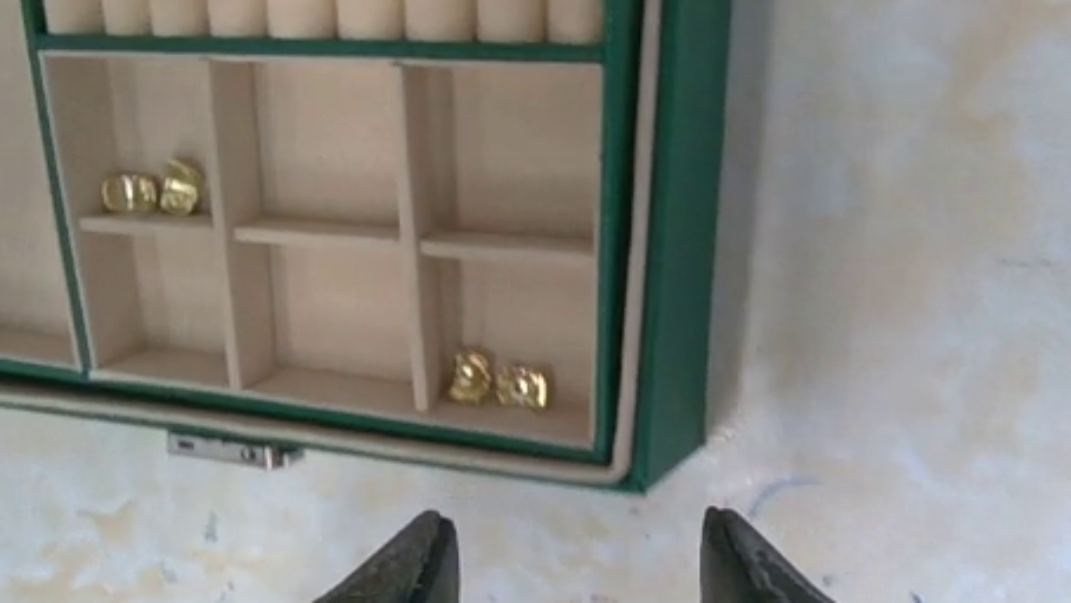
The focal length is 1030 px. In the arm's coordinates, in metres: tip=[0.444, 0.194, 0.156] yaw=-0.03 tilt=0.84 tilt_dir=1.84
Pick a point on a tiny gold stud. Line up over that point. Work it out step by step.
Tiny gold stud: pixel (183, 192)
Spot straight below the gripper: (744, 428)
Error right in the image ≈ -0.133 m
Error up in the image ≈ 0.061 m
Image right, in the arm's axes = (cos(yaw), sin(yaw)) = (cos(-0.03), sin(-0.03)) = (1.000, -0.030)
Image up, in the arm's axes = (-sin(yaw), cos(yaw)) = (0.030, 1.000)
Move = error right × image right + error up × image up = -0.133 × (1.000, -0.030) + 0.061 × (0.030, 1.000) = (-0.131, 0.065) m
New position = tip + move = (0.444, 0.194) + (-0.131, 0.065) = (0.313, 0.259) m
Distance to move = √((-0.131)² + 0.065²) = 0.146 m
Lined up to begin with (within 0.02 m)? 0.146 ≥ 0.02, so no
